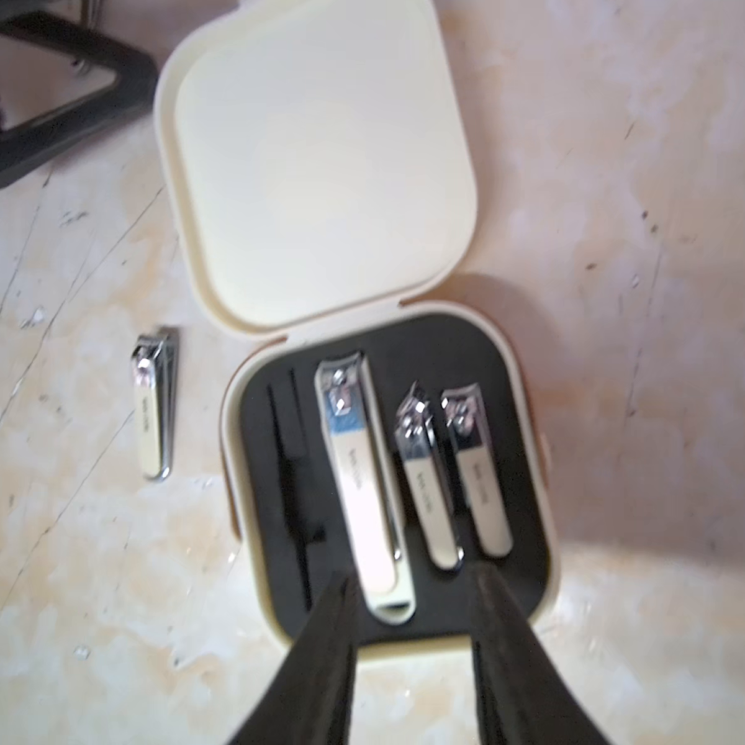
Operator: Which way should the end effector shift to line up with the lid, left or right? Tell me briefly.
Robot: Hmm, left.
Operator: How far should the hand move laterally to line up with the silver metal nail clipper at <461, 399>? Tell me briefly.
Robot: My estimate is 18 mm to the right.
Operator: wrist view, how much up or down to line the jaws with the lid? Tell me briefly.
Robot: 82 mm up relative to the gripper axis.
Operator: How far is the black inner tray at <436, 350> displaced sideways from the gripper fingers? Tell me briefly.
Robot: Probably 9 mm to the right.
